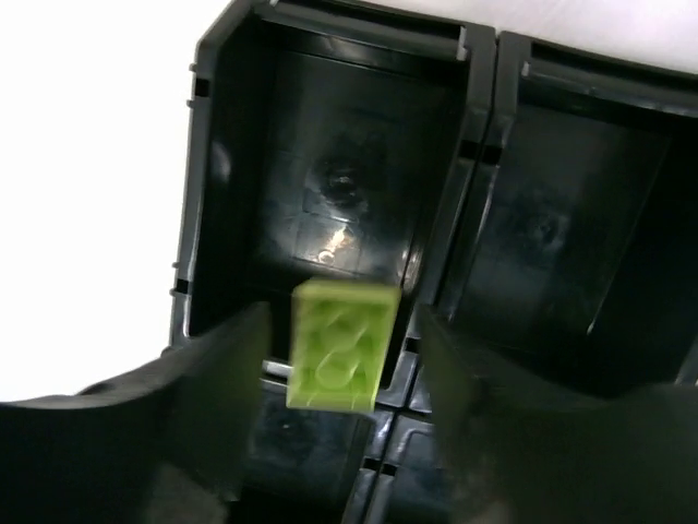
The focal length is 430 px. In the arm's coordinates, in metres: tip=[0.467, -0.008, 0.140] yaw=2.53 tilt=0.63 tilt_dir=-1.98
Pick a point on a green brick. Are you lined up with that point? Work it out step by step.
Green brick: at (341, 344)
Going straight down, the gripper lands at: (346, 305)
Offset right in the image ≈ -0.001 m
Offset up in the image ≈ -0.016 m
Image right, in the arm's axes = (cos(yaw), sin(yaw)) = (cos(2.53), sin(2.53)) = (-0.819, 0.574)
Image up, in the arm's axes = (-sin(yaw), cos(yaw)) = (-0.574, -0.819)
Move = offset right * image right + offset up * image up = -0.001 * (-0.819, 0.574) + (-0.016) * (-0.574, -0.819) = (0.010, 0.013) m
Target = tip + move = (0.467, -0.008) + (0.010, 0.013) = (0.477, 0.005) m
Distance to move = sqrt(0.010^2 + 0.013^2) = 0.016 m
Lined up (within 0.02 m)? 0.016 < 0.02, so yes
